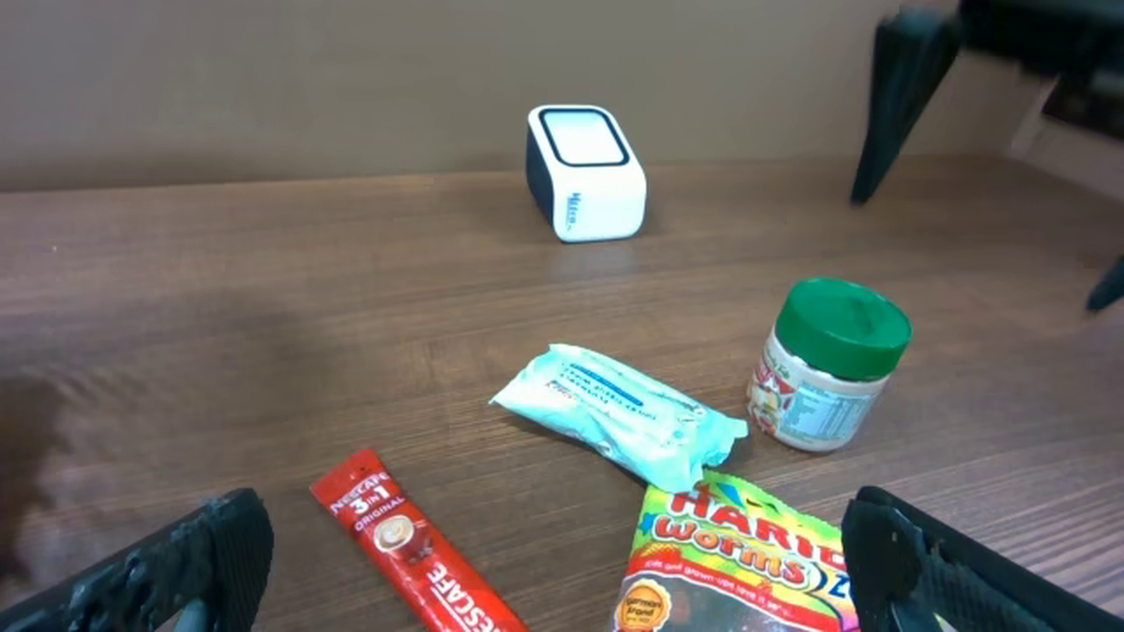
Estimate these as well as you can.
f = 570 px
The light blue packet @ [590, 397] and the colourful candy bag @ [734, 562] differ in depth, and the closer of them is the colourful candy bag.
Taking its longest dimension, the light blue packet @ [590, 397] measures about 4.8 inches.
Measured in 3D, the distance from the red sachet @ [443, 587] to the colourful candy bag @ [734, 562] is 4.9 inches.
